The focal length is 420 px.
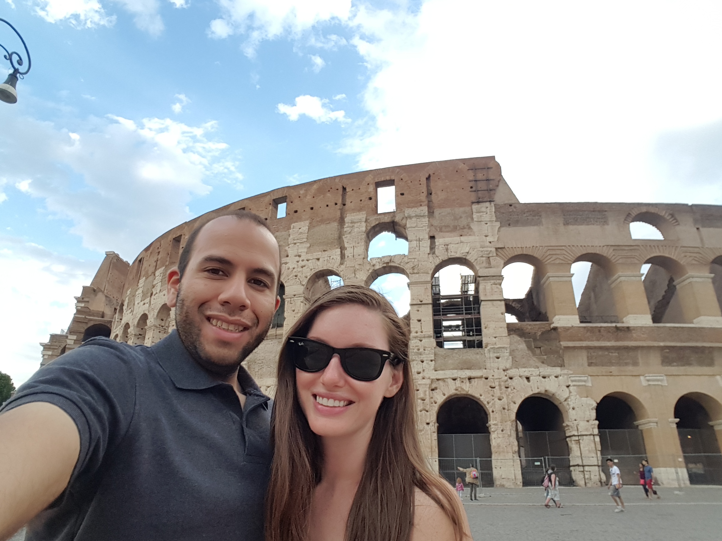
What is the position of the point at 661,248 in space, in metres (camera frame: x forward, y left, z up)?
(13.98, -10.04, 0.75)

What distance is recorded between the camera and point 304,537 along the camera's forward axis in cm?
145

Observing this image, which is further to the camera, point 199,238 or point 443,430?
point 443,430

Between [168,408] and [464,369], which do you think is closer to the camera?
[168,408]

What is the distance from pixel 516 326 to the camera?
13492 mm

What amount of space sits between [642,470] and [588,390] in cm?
249

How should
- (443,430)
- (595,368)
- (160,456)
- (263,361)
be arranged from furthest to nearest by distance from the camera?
(443,430) → (263,361) → (595,368) → (160,456)

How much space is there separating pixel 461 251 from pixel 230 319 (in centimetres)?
1354

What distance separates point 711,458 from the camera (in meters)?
12.3

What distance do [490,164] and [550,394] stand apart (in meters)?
8.26

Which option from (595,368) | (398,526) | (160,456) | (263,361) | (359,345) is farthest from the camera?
(263,361)

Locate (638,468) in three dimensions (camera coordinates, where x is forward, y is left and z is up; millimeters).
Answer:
(12422, -8250, -5899)

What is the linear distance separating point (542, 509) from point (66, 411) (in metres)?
9.86

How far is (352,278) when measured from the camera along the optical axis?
583 inches

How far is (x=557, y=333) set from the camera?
13188mm

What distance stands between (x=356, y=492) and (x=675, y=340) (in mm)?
14953

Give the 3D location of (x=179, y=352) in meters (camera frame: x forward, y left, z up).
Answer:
(1.51, 0.66, -0.30)

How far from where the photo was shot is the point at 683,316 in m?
14.5

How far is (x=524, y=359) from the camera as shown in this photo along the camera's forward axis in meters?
13.0

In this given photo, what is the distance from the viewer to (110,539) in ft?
3.53

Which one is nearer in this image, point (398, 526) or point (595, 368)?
point (398, 526)

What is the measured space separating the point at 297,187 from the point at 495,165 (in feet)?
26.0

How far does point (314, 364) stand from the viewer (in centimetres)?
168
